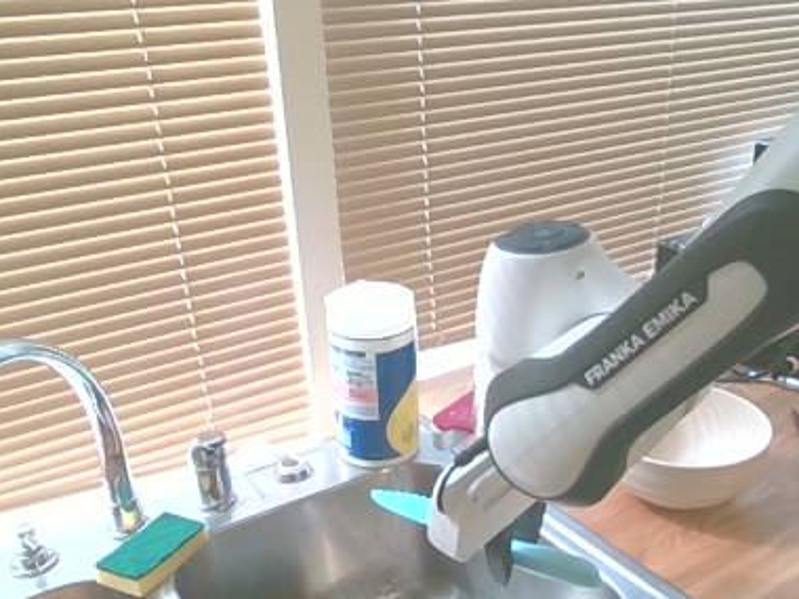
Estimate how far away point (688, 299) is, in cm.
43.4
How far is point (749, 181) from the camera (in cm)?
43.0
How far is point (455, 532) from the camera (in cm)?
66.0
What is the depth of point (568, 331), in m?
0.60
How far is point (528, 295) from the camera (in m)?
0.59
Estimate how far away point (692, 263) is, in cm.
43.1
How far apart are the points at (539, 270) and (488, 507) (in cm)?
21.0
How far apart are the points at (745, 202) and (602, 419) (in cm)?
14.4
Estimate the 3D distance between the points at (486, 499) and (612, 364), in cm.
23.7
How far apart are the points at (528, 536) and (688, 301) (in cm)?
39.6
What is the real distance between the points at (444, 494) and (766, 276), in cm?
31.7
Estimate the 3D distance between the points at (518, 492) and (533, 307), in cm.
18.9
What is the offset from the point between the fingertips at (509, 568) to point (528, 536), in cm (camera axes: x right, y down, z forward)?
1.4, -3.6, -2.4
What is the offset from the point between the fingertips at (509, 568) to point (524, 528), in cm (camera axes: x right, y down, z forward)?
1.0, -4.4, -2.7
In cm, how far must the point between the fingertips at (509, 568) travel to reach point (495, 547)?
5.3
